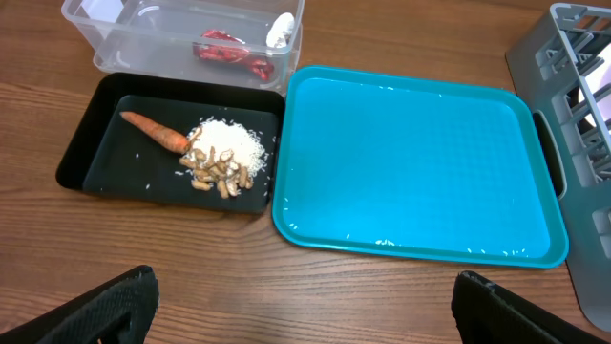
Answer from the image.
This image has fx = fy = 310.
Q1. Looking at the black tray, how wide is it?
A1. Roughly 0.178 m

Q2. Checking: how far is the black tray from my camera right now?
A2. Roughly 0.419 m

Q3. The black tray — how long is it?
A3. Roughly 0.268 m

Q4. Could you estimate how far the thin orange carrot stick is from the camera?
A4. Roughly 0.423 m

